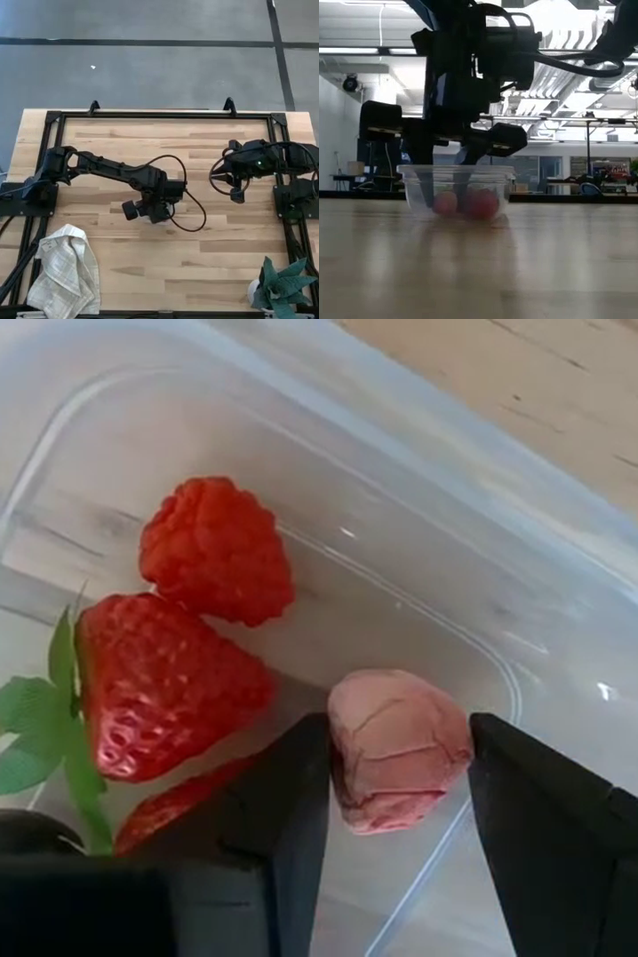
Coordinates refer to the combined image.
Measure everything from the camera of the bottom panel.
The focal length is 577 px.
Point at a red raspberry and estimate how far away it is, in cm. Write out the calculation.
Location: (215, 551)
Opposite edges: (156, 512), (290, 601)
Apparent size = sqrt((290 - 156)^2 + (601 - 512)^2) = 161 px
Physical size ≈ 2.8 cm
Distance = focal length * physical size / apparent size = 577 * 2.8 / 161 = 10.0 cm
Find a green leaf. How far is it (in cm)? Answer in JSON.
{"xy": [40, 716], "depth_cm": 11.7}
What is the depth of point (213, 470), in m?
0.11
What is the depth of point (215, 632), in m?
0.10
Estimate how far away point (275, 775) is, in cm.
7.8
